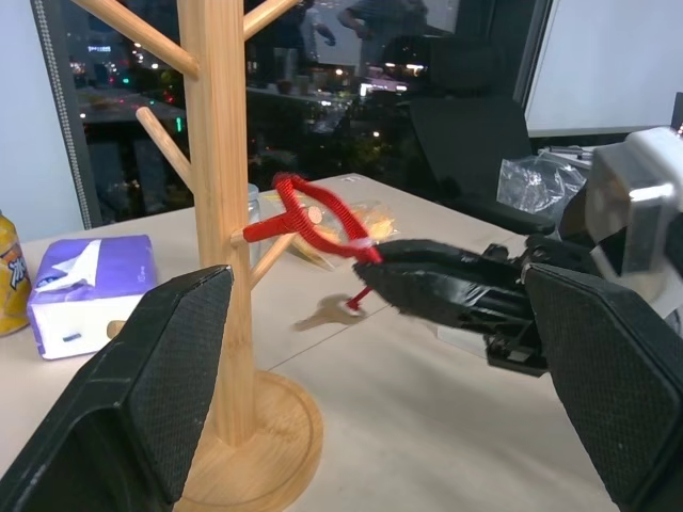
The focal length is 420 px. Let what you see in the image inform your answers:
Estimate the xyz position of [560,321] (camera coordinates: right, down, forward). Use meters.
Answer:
(0.045, 0.013, 0.085)

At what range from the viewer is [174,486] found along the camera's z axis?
66 millimetres

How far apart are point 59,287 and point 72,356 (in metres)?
0.07

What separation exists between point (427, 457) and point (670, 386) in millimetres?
283

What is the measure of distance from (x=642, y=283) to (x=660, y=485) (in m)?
0.10

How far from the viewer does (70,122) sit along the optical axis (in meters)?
0.77

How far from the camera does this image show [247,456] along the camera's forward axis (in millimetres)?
290

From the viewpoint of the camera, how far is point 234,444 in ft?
0.97

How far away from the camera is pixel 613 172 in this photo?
141 millimetres

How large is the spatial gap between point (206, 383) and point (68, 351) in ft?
1.23

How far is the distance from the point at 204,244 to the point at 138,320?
0.519ft

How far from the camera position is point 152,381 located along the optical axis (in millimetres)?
63

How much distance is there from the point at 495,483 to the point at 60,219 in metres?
0.85

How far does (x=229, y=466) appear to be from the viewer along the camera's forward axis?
281 mm

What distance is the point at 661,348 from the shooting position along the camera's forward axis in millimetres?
63

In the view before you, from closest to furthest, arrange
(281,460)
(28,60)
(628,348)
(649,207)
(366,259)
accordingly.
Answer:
1. (628,348)
2. (649,207)
3. (366,259)
4. (281,460)
5. (28,60)

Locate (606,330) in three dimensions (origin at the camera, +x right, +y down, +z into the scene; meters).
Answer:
(0.045, 0.013, 0.070)

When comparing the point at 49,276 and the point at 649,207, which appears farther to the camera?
the point at 49,276

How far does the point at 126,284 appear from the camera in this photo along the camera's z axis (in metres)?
0.38

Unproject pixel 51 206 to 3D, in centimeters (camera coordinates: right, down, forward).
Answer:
(-54.9, -9.6, 77.5)

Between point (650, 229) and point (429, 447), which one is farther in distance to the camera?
point (429, 447)

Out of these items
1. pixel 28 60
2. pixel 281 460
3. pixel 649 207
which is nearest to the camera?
pixel 649 207

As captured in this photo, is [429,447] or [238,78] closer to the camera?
[238,78]
